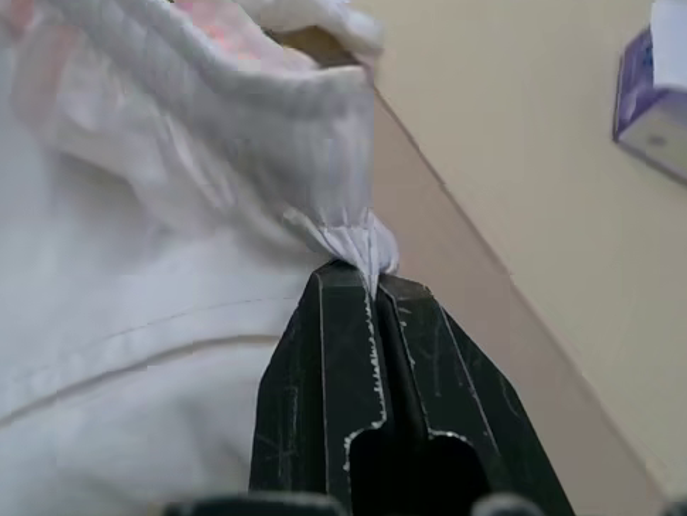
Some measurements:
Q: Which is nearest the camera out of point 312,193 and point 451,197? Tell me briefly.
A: Point 312,193 is in front.
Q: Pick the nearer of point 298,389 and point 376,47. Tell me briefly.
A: Point 298,389 is the nearer one.
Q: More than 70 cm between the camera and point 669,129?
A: Nope
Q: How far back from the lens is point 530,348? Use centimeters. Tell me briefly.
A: That's 33.3 cm.
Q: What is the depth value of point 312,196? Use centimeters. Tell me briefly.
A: 8.8 cm.
